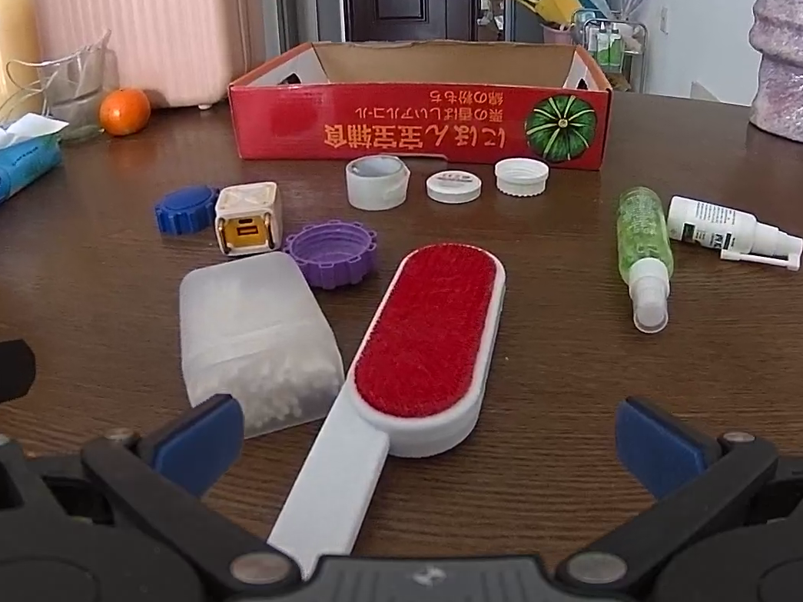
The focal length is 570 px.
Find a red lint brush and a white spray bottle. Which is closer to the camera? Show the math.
Red lint brush: pixel (421, 340), depth ≈ 24.0 cm
White spray bottle: pixel (728, 234), depth ≈ 33.6 cm
Compare the depths: 24.0 < 33.6
Closer to the camera: red lint brush
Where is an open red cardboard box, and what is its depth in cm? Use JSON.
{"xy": [421, 129], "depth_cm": 46.7}
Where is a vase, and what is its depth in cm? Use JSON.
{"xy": [801, 40], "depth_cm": 50.4}
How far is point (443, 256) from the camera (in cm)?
29.7
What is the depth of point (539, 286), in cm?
32.2
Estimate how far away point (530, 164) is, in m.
0.44
